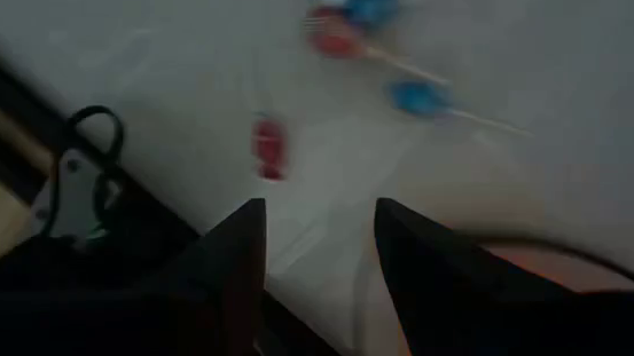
required lateral move for the red wrapped candy	Left
the red wrapped candy distance along gripper axis	0.16 m
